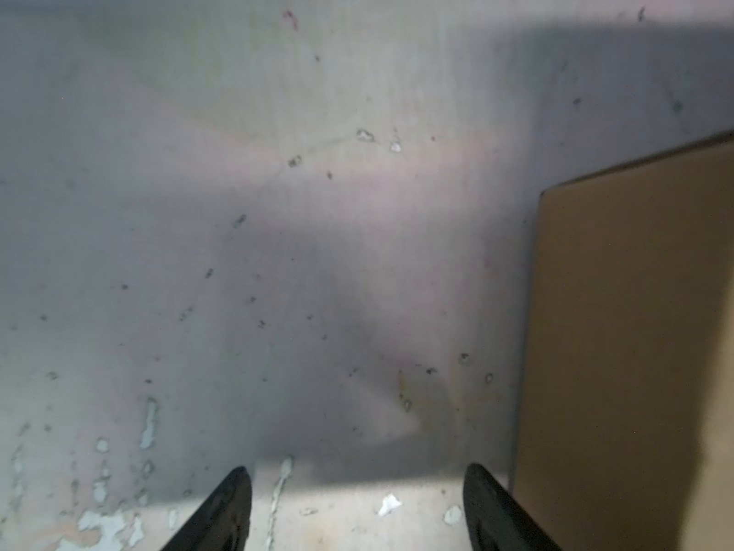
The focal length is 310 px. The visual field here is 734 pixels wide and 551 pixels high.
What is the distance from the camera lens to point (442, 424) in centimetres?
10.1

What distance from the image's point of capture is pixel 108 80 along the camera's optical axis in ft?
0.282

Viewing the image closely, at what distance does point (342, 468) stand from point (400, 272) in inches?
2.49

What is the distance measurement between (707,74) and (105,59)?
0.171 metres

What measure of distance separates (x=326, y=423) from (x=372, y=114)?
8.9 centimetres

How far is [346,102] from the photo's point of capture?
0.301 ft

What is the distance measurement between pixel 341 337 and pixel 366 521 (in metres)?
0.062

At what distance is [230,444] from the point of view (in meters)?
0.095

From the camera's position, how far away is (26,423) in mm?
90

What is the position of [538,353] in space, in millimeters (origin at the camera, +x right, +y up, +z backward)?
(51, -22, -93)

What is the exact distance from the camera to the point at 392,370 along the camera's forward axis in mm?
98

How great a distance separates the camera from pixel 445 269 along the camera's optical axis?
9.7 centimetres

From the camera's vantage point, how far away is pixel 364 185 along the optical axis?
94mm

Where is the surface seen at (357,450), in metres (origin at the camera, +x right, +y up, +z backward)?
(-0.003, -0.054, -0.099)
